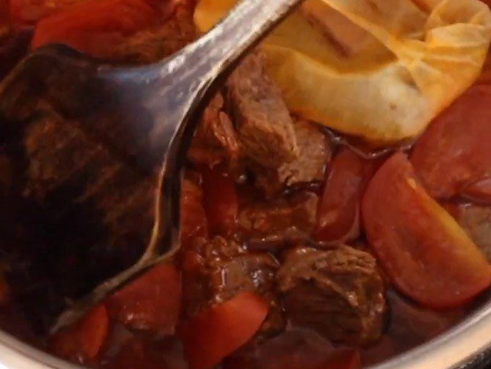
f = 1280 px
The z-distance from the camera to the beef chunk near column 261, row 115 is 44.5 cm.
